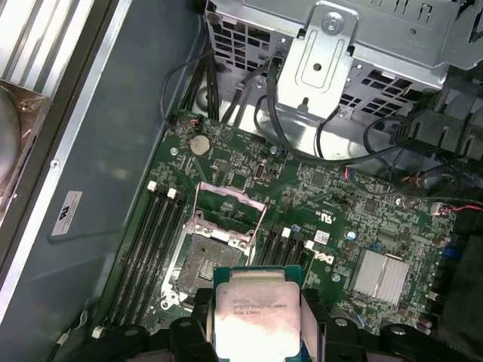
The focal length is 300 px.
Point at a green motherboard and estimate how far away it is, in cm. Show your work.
Pixel: (322, 225)
Opposite edges: (133, 214), (419, 314)
Apparent size = √((419 - 133)² + (314 - 214)²) = 303 px
True size ≈ 29.9 cm
Distance from the camera = focal length × true size / apparent size = 300 × 29.9 / 303 = 29.6 cm
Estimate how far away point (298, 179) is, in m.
0.301
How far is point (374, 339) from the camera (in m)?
0.109
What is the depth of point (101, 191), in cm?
22.4
